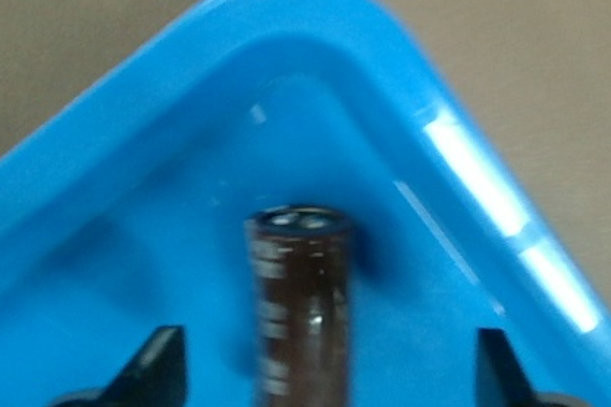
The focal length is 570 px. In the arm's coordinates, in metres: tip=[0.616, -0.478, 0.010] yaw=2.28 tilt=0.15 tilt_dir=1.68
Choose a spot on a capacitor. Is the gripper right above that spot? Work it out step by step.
Capacitor: at (301, 323)
Where the gripper would land: (330, 365)
Offset right in the image: about -0.007 m
Offset up in the image: about 0.022 m
Image right, in the arm's axes = (cos(yaw), sin(yaw)) = (cos(2.28), sin(2.28)) = (-0.651, 0.759)
Image up, in the arm's axes = (-sin(yaw), cos(yaw)) = (-0.759, -0.651)
Move = offset right * image right + offset up * image up = -0.007 * (-0.651, 0.759) + 0.022 * (-0.759, -0.651) = (-0.012, -0.020) m
Target = tip + move = (0.616, -0.478) + (-0.012, -0.020) = (0.604, -0.498) m
Length of the move = sqrt((-0.012)^2 + (-0.020)^2) = 0.023 m
Lined up (within 0.02 m)? 0.023 >= 0.02, so no
